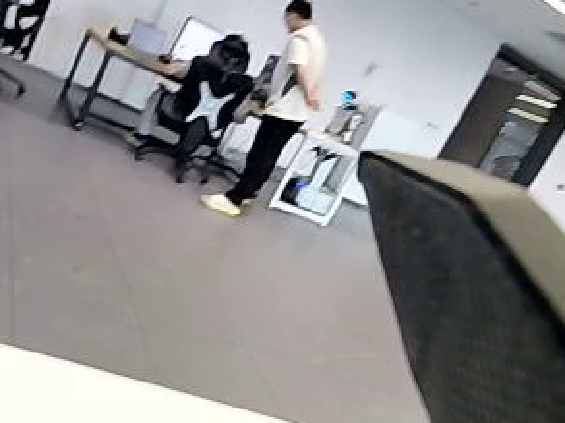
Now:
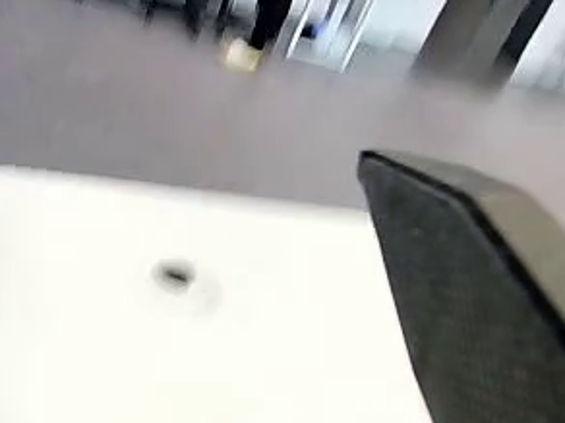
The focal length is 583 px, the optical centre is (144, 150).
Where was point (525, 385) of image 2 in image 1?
on the gripper
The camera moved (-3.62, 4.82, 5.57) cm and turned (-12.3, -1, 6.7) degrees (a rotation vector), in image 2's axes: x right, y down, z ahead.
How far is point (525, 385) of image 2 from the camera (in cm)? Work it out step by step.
Match in image 1: it moves with the camera, so can't triangulate
Depth ~ 5.9 cm
